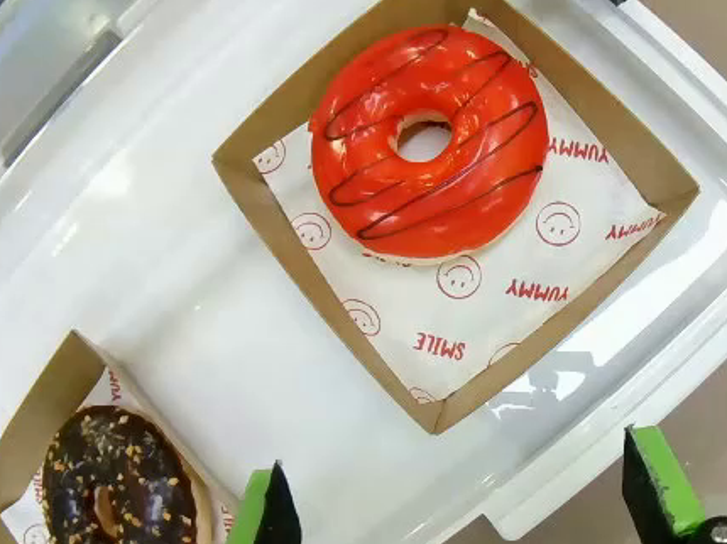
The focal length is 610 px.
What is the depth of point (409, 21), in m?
0.245
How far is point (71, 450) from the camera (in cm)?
22.7
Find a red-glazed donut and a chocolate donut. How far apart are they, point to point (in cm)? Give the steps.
Red-glazed donut: pixel (443, 206), depth ≈ 21.6 cm
Chocolate donut: pixel (124, 500), depth ≈ 21.4 cm
Gap in the image plane ≈ 17.4 cm
Depth gap = 21.6 - 21.4 = 0.2 cm
Total distance = √(gap in the image plane² + depth gap²) = √(17.4² + 0.2²) = 17.4 cm
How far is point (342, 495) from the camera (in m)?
0.237
